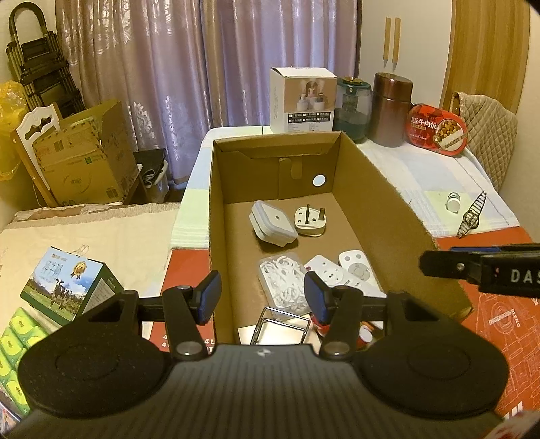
Input: Identify the brown canister and give its position relative to the camera as x, y, z in centimetres, using the axes x right, y down, z forward.
Output: (33.1, -27.7, 55.7)
Input: Give the 3D coordinates of the white plug relative to the camera origin, in centimetres, with the axis convention x right, y down, z forward.
Output: (7.1, 1.1, 38.7)
Input: Taking the camera as the origin, where is the white square night light? Express it as x, y, z in centimetres along x right, y down, z forward.
Output: (1.4, 1.2, 34.3)
Input: Where is the teal jar located with respect to the camera? Answer as x, y, z in centimetres, with axes x right, y down, z forward.
Output: (21.8, -26.3, 55.9)
